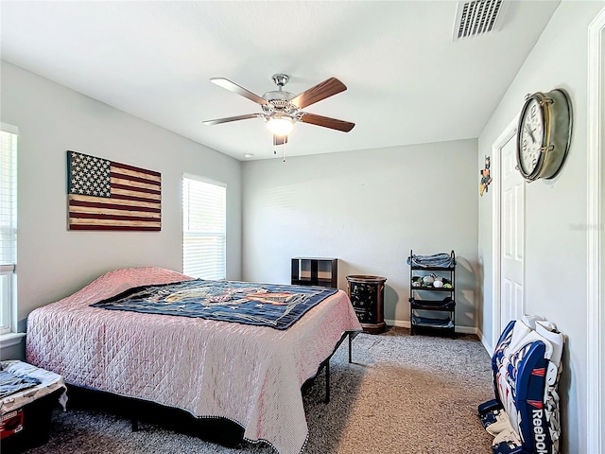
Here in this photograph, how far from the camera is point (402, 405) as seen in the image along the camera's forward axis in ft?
7.95

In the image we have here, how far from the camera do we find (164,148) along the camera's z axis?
3.82 m

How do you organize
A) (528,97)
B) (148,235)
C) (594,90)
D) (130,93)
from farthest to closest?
(148,235)
(130,93)
(528,97)
(594,90)

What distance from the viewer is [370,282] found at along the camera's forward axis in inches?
168

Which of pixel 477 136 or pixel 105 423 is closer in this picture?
pixel 105 423

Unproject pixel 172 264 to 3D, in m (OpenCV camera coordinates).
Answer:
(-1.65, 0.47, 3.96)

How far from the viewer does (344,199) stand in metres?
4.88

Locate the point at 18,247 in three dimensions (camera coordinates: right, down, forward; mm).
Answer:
(-2199, 157, 2414)

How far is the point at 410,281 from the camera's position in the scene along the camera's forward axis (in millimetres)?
4391

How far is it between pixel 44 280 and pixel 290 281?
325cm

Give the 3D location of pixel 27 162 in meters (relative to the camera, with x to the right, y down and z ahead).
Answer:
(-2.19, -0.52, 2.49)

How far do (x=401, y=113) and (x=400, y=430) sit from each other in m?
2.88

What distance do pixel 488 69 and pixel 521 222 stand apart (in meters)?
1.22

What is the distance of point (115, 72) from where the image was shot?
97.3 inches

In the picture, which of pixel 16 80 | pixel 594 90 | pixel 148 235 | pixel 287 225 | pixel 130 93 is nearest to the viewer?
pixel 594 90

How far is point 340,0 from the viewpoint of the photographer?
5.52 feet

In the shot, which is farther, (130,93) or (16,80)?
(130,93)

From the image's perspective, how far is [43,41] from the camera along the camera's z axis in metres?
2.08

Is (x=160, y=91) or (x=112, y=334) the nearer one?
(x=112, y=334)

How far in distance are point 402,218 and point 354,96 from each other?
2239mm

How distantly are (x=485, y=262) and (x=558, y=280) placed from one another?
7.00 feet

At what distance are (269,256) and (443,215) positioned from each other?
2.80m

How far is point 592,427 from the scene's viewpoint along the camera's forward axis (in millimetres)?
1342
